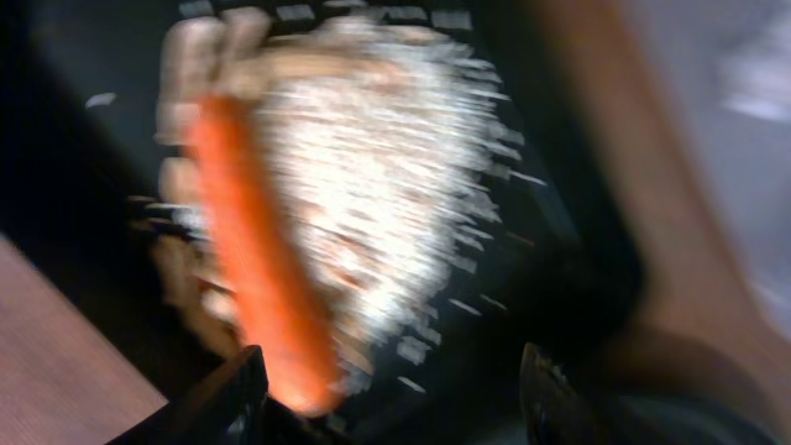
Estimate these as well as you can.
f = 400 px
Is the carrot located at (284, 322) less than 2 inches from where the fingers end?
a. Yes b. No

b. No

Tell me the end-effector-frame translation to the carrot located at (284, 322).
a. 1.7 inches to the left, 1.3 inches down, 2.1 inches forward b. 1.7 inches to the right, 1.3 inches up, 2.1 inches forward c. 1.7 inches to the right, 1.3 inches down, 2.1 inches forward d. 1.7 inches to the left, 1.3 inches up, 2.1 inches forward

a. 1.7 inches to the left, 1.3 inches down, 2.1 inches forward

